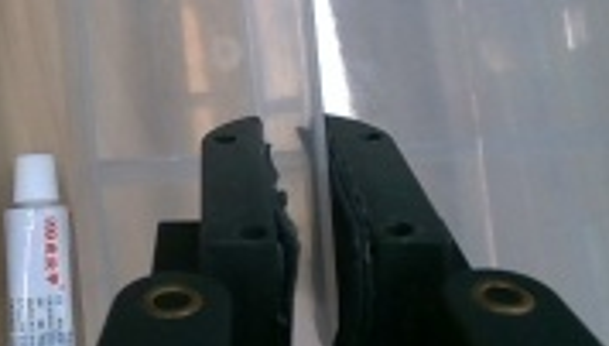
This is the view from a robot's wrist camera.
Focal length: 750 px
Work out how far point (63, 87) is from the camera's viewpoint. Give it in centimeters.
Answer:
About 27 centimeters from the camera.
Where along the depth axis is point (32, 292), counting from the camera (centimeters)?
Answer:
Maybe 23 centimeters.
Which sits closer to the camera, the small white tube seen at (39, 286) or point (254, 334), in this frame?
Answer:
Point (254, 334) is nearer.
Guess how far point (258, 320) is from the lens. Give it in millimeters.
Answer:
80 millimeters from the camera.
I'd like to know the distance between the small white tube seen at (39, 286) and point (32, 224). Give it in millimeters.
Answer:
Around 20 millimeters, point to point.
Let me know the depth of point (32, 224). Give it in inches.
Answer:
Point (32, 224) sits about 9 inches away.
